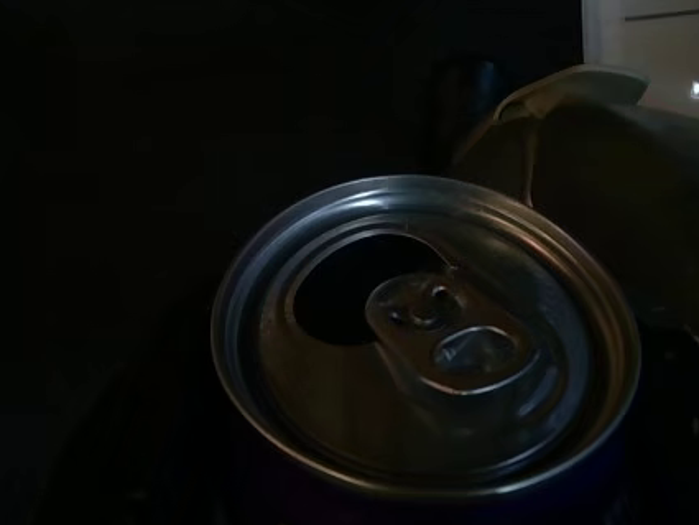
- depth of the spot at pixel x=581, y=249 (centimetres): 8.9
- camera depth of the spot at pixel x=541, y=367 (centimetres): 7.4
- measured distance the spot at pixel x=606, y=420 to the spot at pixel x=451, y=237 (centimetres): 3.0
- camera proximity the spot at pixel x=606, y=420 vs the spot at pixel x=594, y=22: spot at pixel x=606, y=420
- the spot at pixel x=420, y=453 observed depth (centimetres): 6.8
